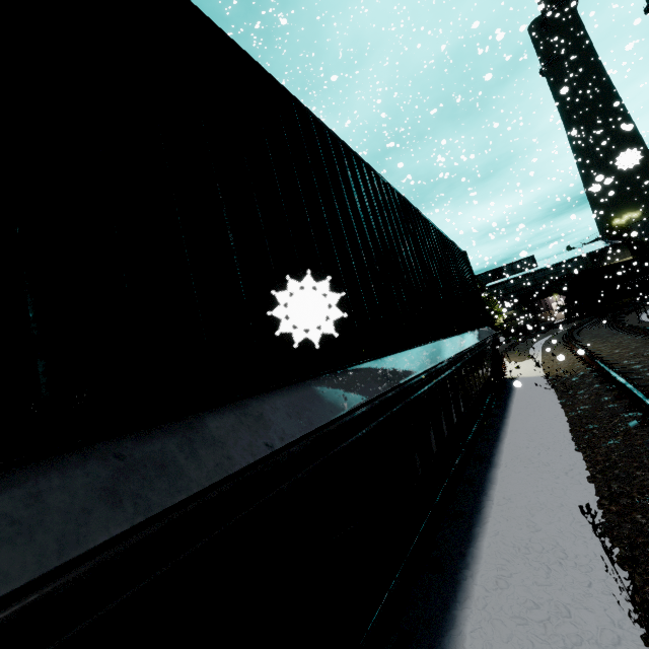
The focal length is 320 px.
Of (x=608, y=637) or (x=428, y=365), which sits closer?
(x=608, y=637)

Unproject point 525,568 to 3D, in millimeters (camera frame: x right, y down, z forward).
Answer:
(1419, 1719, 2287)

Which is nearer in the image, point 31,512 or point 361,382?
point 31,512

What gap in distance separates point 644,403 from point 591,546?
323cm

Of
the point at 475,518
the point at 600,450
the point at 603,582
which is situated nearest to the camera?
the point at 603,582

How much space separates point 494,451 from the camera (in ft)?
14.3

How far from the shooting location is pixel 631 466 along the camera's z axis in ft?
10.7

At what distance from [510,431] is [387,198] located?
402 cm

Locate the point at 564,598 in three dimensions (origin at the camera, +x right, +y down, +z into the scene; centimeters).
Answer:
(147, 168, 199)

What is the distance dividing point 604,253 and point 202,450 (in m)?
57.3

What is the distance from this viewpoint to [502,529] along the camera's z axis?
2727 millimetres

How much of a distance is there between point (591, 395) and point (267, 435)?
6986 millimetres

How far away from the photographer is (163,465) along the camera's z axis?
957 millimetres

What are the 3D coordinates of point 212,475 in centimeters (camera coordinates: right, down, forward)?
(-35, 47, 101)

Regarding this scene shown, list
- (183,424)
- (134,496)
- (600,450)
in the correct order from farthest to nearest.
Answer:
(600,450) → (183,424) → (134,496)

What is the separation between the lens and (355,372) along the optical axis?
7.07ft

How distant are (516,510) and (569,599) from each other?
101 cm

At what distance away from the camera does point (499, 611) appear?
196cm

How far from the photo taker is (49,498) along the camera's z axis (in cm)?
75

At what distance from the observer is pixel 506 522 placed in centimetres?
281

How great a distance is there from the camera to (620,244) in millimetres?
42281

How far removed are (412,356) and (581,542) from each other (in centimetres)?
186

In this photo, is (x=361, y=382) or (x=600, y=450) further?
(x=600, y=450)
